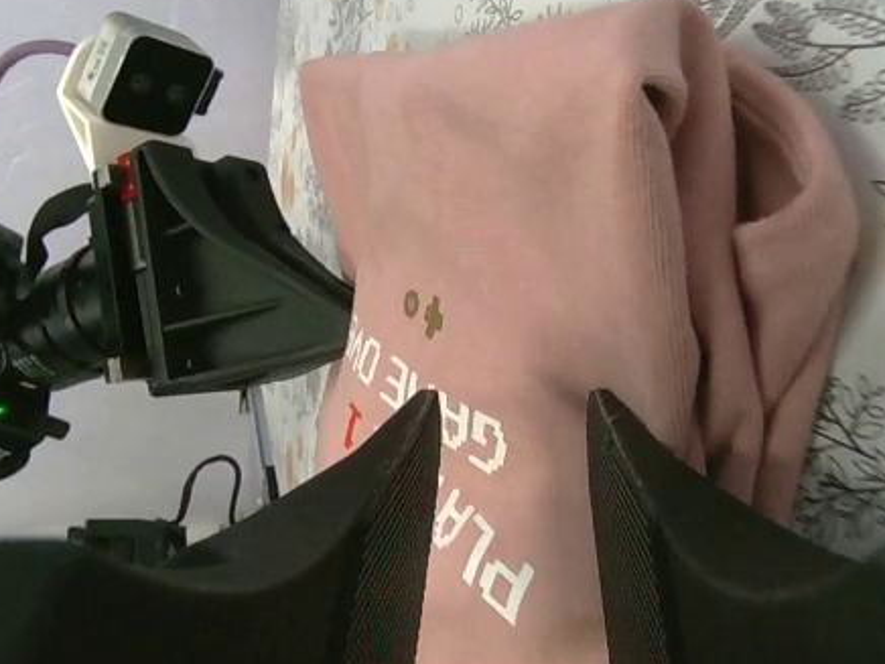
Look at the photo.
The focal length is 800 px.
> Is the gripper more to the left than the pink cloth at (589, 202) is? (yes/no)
yes
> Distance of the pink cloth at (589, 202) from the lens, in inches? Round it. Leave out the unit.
5
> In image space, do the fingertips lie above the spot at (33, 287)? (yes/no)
no
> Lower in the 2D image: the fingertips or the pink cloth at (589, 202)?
the fingertips
